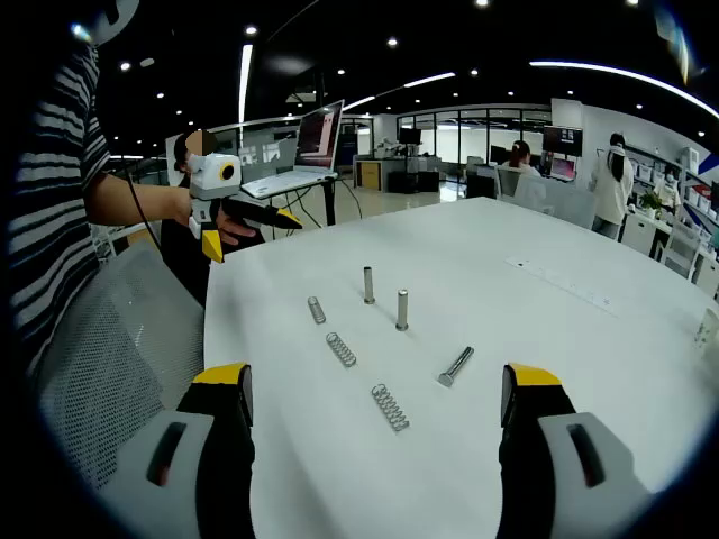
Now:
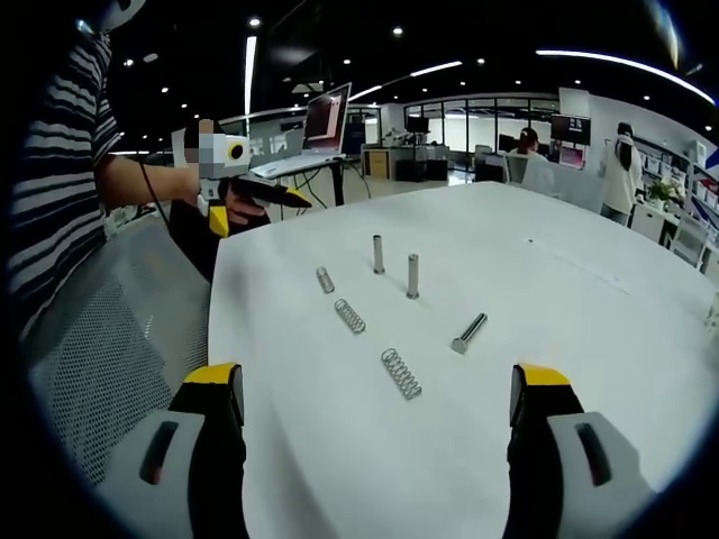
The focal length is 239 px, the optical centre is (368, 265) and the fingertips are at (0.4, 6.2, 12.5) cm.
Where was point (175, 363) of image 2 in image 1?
[174, 391]
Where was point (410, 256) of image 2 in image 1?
[400, 292]
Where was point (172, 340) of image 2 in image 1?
[169, 367]
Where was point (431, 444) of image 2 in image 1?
[420, 472]
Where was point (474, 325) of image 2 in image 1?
[461, 359]
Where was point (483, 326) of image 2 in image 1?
[470, 359]
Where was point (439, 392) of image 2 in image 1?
[428, 425]
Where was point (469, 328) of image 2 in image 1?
[455, 362]
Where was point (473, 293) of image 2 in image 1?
[461, 323]
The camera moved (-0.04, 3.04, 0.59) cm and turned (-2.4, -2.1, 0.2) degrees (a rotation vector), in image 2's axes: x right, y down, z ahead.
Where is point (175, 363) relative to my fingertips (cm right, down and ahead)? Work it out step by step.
Match in image 1: (174, 391)
Lens distortion: too large to triangulate
Depth: about 18.6 cm
Right of the camera: about -21.8 cm
Down from the camera: about 11.1 cm
Offset = (right, down, depth) - fingertips = (-21.8, 11.1, 18.6) - (0.4, 6.2, 12.5) = (-22.2, 4.9, 6.1) cm
Would closing now pinch that exact spot? no
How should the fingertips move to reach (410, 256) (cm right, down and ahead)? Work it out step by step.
Match in image 1: (400, 292)
Lens distortion: small
Without the rotation = (400, 292) rotated by (2.4, 2.1, -0.2) degrees = (409, 282)
Shift in y = 282 - 256 = 26 px
Pixels from centre = 282 - 265 = 17 px
Depth = (focal length * move down - pixels from centre * move ahead) / shift = (239 * 3.04 - 17 * 0.59) / 26 = (726.56 - 10.03) / 26 = 716.53 / 26 = 27.6 cm
Right of the camera = (x - centre x) * depth / focal length = (410 - 368) * 27.6 / 239 = 4.9 cm
Down from the camera = (y - centre y) * depth / focal length = (256 - 265) * 27.6 / 239 = -1.0 cm
Offset = (right, down, depth) - fingertips = (4.9, -1.0, 27.6) - (0.4, 6.2, 12.5) = (4.5, -7.2, 15.1) cm
Would closing now pinch that exact spot? no
